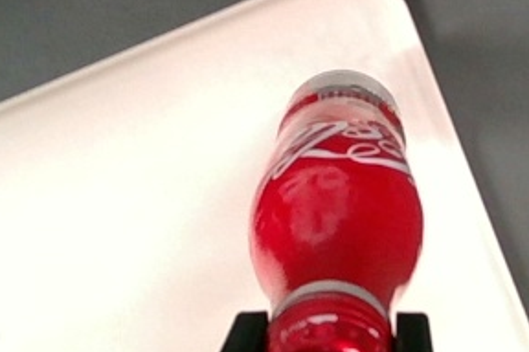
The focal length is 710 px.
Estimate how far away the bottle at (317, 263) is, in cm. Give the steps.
Real size ≈ 4.3 cm
Edge pixels: (254, 263), (416, 263)
Size in pixels = 416 − 254 = 162 px
Distance = focal length × real size ÷ size in pixels = 710 × 4.3 ÷ 162 = 18.8 cm
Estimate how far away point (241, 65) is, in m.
0.375
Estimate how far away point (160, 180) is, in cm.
39.1
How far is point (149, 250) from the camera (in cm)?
40.0
